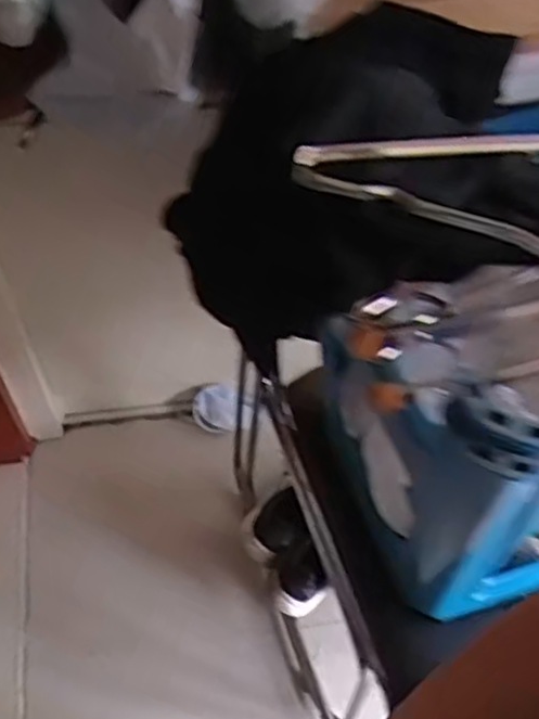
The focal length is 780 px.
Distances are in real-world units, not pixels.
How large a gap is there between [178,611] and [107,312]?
528 mm

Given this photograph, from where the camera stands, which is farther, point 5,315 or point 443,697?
point 5,315

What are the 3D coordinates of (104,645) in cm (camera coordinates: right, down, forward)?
(-27.1, 47.0, 124.9)

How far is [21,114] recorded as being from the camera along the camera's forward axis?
3.000 ft

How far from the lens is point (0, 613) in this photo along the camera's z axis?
1250 millimetres

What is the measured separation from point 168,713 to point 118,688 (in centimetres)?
9.0

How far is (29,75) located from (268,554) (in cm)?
78.2

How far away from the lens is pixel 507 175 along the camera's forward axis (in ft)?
2.02

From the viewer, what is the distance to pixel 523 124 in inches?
28.81

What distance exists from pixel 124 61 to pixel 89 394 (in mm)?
768

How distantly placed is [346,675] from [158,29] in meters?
0.95

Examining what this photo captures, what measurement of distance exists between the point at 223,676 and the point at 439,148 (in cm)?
96.8

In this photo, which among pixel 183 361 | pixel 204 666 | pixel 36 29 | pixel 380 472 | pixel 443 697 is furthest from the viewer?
pixel 183 361

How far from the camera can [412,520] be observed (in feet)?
2.36

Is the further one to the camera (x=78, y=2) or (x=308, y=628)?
(x=308, y=628)

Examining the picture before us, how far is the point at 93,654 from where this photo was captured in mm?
1243

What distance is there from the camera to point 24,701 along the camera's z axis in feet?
3.94

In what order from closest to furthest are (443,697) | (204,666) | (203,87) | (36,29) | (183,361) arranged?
(443,697), (36,29), (203,87), (204,666), (183,361)

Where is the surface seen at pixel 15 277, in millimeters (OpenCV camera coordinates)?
(-400, -130, 1210)

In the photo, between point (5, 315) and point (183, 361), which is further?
point (183, 361)

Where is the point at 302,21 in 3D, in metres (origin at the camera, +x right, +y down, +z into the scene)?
(0.032, -0.345, 0.808)

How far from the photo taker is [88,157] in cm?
102.7

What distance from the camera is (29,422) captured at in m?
1.45
